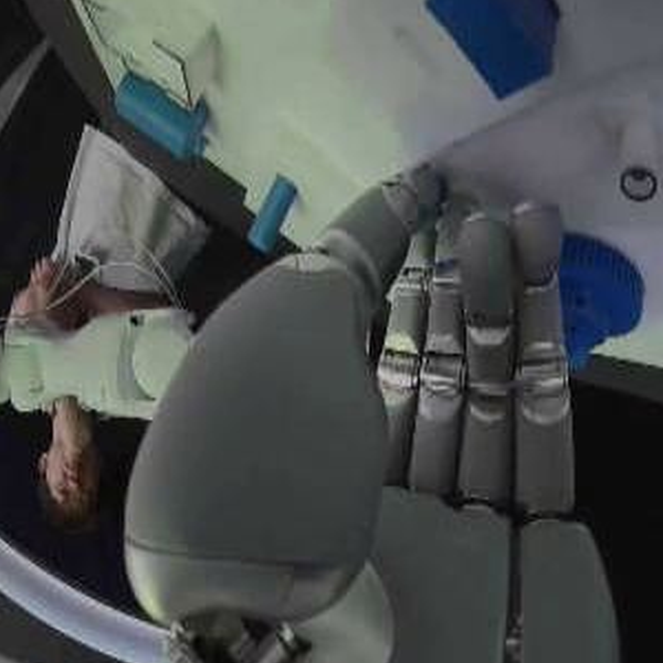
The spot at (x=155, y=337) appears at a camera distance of 29.9 cm.
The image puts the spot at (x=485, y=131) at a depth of 7.5 cm.
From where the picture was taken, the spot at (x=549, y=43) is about 3.4 cm away.
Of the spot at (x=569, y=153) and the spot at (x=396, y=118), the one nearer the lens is the spot at (x=569, y=153).
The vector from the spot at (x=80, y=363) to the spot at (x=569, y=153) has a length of 46.5 cm.
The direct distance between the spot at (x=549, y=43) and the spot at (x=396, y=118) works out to 6.1 cm.
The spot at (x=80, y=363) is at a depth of 30.9 cm.
